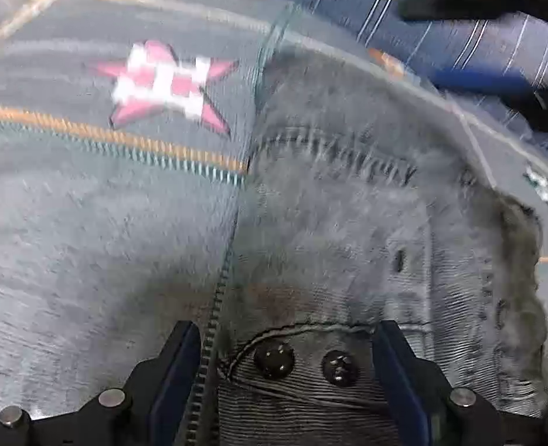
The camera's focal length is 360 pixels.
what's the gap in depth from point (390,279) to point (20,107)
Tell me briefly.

Taking point (390,279) as the reference, point (20,107) is farther away by 2.9cm.

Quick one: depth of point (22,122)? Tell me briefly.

From where the picture was taken, point (22,122) is about 16.5cm away.

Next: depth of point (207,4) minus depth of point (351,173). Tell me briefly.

Along the optical axis, point (207,4) is offset behind point (351,173) by 16.0cm.

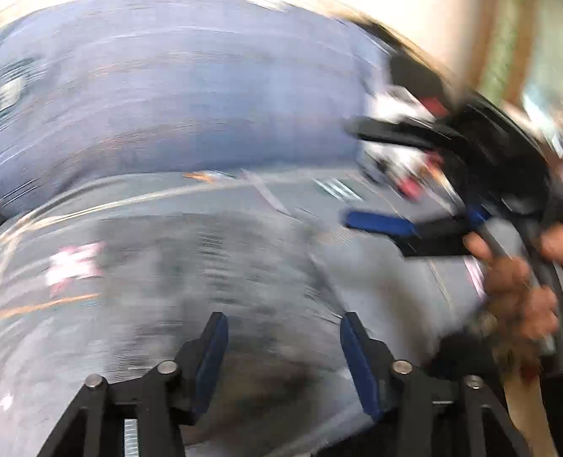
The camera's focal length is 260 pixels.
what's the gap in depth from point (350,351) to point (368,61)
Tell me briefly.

Taking point (350,351) as the reference, point (368,61) is farther away by 49.7cm.

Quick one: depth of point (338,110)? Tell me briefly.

From where the picture was taken, point (338,110) is about 61.8cm away.

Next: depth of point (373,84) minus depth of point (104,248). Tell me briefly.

Along the optical axis, point (373,84) is offset behind point (104,248) by 36.5cm.

